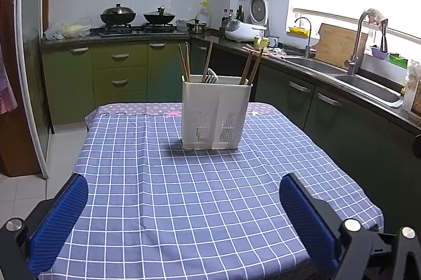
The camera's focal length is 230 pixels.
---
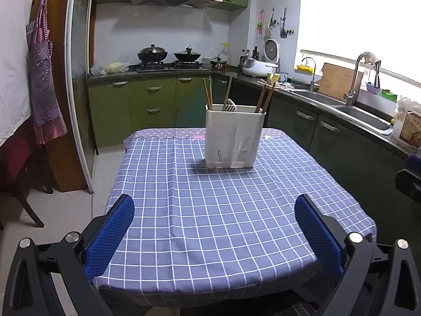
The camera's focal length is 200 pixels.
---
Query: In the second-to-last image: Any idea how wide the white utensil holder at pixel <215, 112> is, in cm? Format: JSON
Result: {"result_cm": 13.8}
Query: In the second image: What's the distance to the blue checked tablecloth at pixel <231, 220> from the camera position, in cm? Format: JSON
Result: {"result_cm": 35.7}
